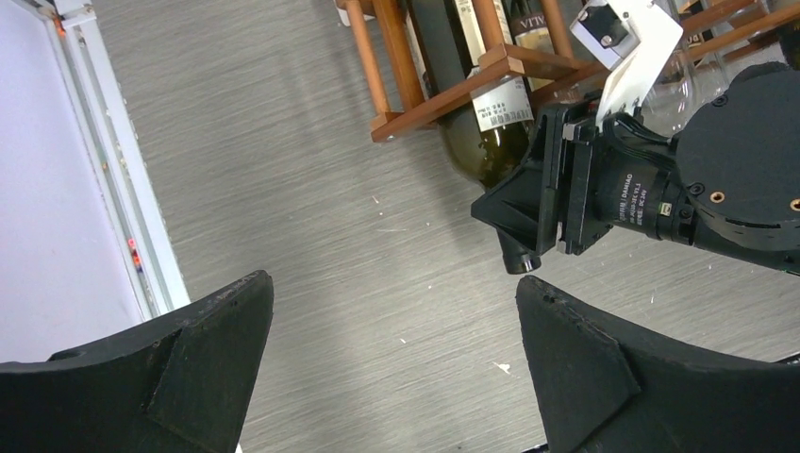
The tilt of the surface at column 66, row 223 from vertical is 0 deg.
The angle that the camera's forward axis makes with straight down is 2 deg.
